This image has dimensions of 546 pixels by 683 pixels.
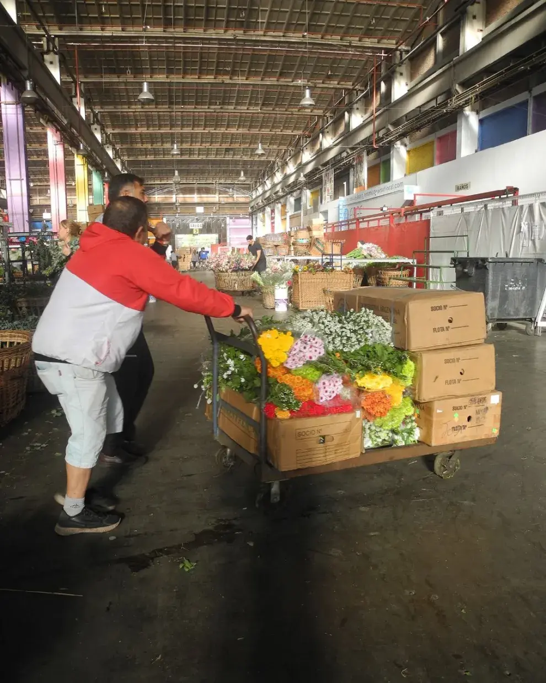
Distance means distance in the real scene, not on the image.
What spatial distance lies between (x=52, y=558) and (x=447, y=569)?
1.88m

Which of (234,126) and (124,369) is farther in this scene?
(234,126)

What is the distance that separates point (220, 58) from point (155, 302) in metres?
9.62

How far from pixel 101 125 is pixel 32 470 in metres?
26.2

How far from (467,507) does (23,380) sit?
147 inches

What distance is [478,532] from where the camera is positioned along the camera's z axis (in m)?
2.69

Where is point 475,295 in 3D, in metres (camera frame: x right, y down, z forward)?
(1.28, -0.29, 3.24)

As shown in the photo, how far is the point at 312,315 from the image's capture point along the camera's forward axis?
351 centimetres

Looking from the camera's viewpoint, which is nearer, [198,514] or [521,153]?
[198,514]

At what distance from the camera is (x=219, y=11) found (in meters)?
15.1

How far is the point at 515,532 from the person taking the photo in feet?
8.84

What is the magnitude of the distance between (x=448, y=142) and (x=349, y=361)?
16249 mm

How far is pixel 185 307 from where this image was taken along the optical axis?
7.91 ft

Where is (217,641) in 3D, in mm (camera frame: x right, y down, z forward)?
(-210, 1138, 1938)

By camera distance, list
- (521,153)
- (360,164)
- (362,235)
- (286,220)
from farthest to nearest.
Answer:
1. (286,220)
2. (360,164)
3. (362,235)
4. (521,153)

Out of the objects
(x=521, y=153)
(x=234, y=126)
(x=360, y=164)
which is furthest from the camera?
(x=234, y=126)

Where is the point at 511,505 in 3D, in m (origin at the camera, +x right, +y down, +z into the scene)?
(1.40, 0.96, 2.99)

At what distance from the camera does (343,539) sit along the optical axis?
262 cm

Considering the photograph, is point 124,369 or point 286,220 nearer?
point 124,369

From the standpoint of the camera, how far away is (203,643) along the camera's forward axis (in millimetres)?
1925

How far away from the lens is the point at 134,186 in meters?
3.20

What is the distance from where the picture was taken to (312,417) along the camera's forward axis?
2.80 metres

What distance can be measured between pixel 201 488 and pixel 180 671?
147 cm
